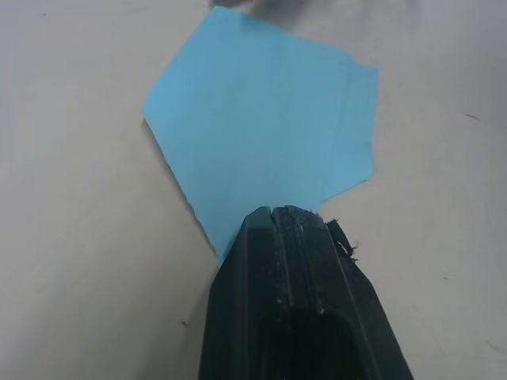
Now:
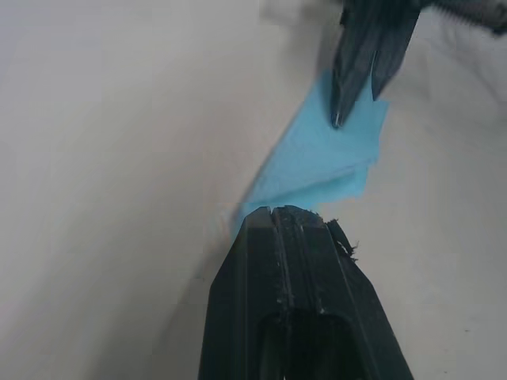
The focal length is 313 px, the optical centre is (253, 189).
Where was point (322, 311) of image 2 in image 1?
on the gripper
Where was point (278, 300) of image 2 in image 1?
on the gripper
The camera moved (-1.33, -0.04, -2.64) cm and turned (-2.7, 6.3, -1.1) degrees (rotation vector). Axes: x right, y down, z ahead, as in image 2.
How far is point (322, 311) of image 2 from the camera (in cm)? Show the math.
Same point in image 1: it moves with the camera, so can't triangulate
Depth by eye ~ 5.7 cm
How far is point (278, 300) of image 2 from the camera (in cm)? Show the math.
Same point in image 1: it moves with the camera, so can't triangulate
Depth by eye ~ 5.9 cm
